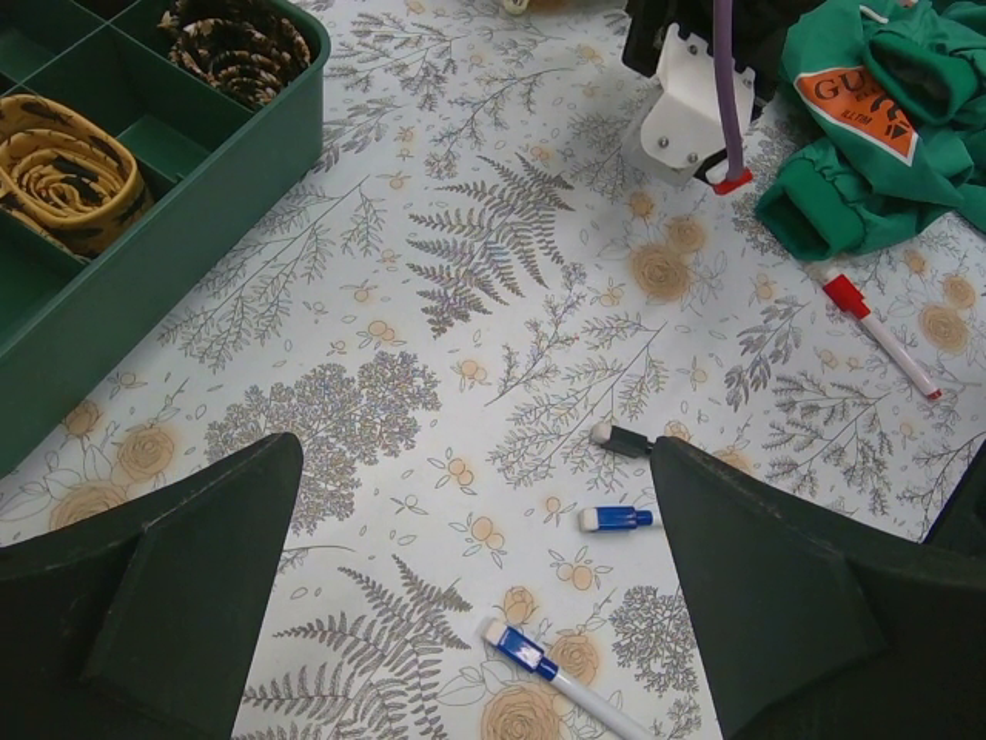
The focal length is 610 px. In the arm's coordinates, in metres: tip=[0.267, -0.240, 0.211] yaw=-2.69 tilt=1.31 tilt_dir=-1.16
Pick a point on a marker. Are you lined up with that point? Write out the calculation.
Marker: at (504, 639)
Where the gripper would land if lowered vertically: (414, 555)
Error right in the picture ~ 0.046 m
Error up in the picture ~ -0.040 m
Picture right, in the arm's axes = (cos(yaw), sin(yaw)) = (cos(-2.69), sin(-2.69)) = (-0.900, -0.436)
Picture up, in the arm's axes = (-sin(yaw), cos(yaw)) = (0.436, -0.900)
Move = error right * picture right + error up * picture up = 0.046 * (-0.900, -0.436) + (-0.040) * (0.436, -0.900) = (-0.059, 0.016) m
Target = tip + move = (0.267, -0.240) + (-0.059, 0.016) = (0.208, -0.224) m
Length of the move = sqrt((-0.059)**2 + 0.016**2) = 0.061 m
Lined up (within 0.02 m)? 0.061 >= 0.02, so no
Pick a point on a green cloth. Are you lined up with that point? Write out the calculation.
Green cloth: at (895, 88)
Where the gripper would land if lowered vertically: (414, 555)
Error right in the picture ~ 0.303 m
Error up in the picture ~ 0.304 m
Picture right, in the arm's axes = (cos(yaw), sin(yaw)) = (cos(-2.69), sin(-2.69)) = (-0.900, -0.436)
Picture up, in the arm's axes = (-sin(yaw), cos(yaw)) = (0.436, -0.900)
Move = error right * picture right + error up * picture up = 0.303 * (-0.900, -0.436) + 0.304 * (0.436, -0.900) = (-0.140, -0.406) m
Target = tip + move = (0.267, -0.240) + (-0.140, -0.406) = (0.127, -0.646) m
Length of the move = sqrt((-0.140)**2 + (-0.406)**2) = 0.429 m
Lined up (within 0.02 m)? 0.429 >= 0.02, so no
